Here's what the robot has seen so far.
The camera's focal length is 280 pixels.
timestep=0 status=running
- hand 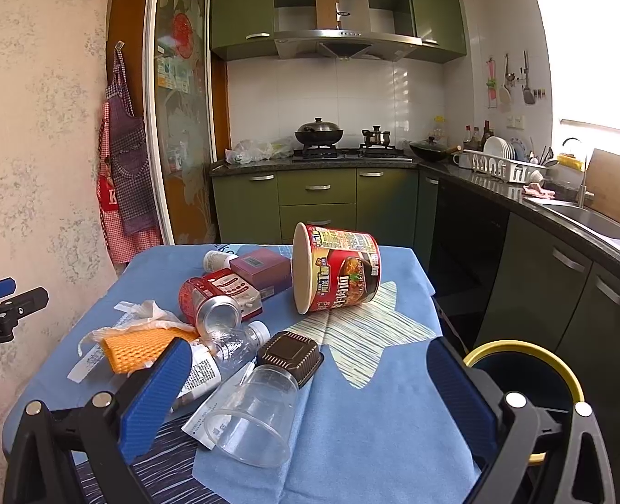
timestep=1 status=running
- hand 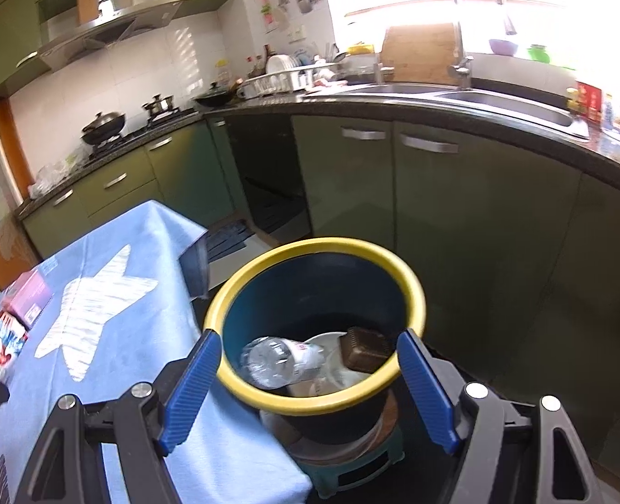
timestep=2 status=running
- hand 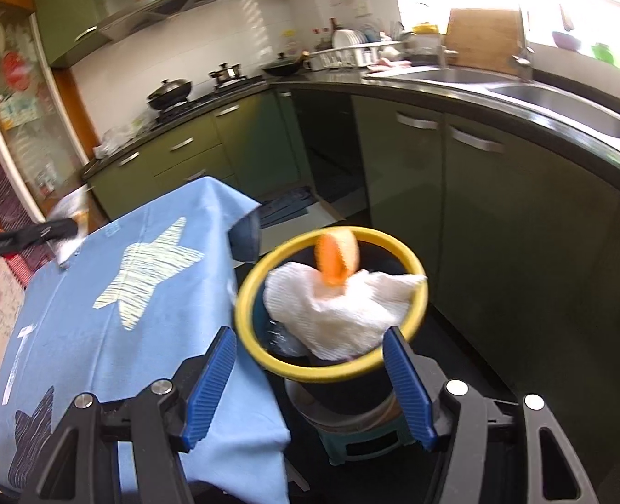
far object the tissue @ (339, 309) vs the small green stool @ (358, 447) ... the small green stool
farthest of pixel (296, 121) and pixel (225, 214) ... pixel (296, 121)
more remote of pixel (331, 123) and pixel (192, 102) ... pixel (192, 102)
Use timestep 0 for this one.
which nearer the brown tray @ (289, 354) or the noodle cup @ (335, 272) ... the brown tray
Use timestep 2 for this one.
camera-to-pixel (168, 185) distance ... 1542 millimetres
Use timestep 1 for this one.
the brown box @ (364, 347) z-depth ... 334 millimetres
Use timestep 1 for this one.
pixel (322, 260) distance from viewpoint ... 378 millimetres
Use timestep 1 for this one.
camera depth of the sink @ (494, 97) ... 605 millimetres
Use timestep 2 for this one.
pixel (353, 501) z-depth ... 561 millimetres
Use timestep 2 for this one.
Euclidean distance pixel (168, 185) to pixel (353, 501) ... 1783 millimetres
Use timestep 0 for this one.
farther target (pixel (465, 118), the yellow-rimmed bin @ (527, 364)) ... pixel (465, 118)
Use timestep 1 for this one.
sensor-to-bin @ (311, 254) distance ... 377 millimetres
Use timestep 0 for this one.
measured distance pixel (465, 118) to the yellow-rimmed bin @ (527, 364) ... 1853 millimetres
